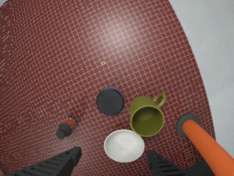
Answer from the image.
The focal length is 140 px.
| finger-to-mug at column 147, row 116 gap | 35.0 centimetres |
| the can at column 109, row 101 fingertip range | 30.4 centimetres |
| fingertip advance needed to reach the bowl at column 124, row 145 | 33.5 centimetres |
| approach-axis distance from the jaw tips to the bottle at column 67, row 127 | 26.3 centimetres |
